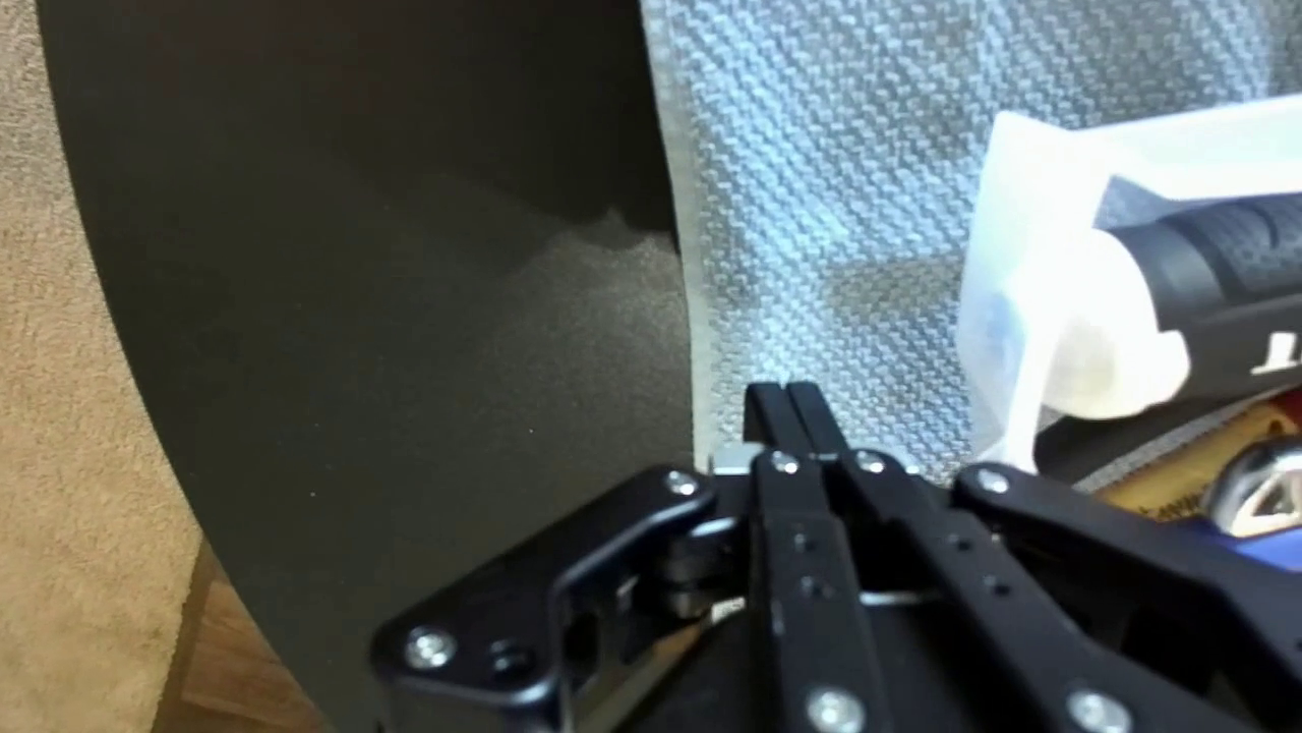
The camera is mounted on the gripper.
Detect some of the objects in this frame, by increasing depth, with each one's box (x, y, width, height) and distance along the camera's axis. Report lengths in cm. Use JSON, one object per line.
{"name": "light blue cloth", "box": [643, 0, 659, 476], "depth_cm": 19.8}
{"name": "beige carpet", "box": [0, 0, 199, 733], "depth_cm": 120.0}

